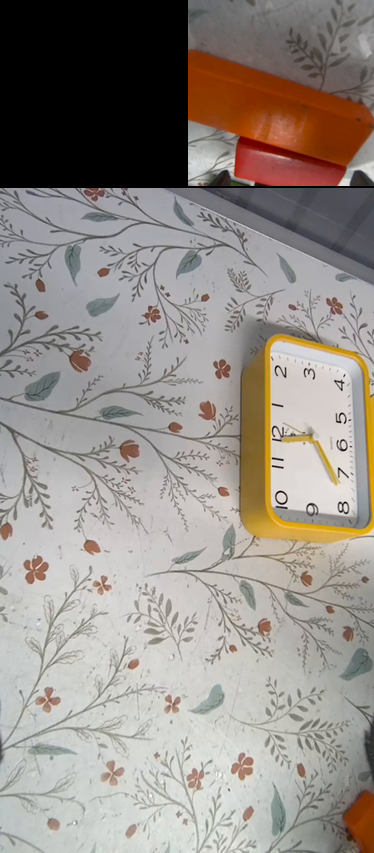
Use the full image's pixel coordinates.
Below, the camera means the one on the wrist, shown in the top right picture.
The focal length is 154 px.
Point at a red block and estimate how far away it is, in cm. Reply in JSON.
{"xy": [287, 169], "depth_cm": 8.6}
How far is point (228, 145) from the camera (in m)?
0.101
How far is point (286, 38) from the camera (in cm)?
6.5
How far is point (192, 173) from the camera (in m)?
0.121
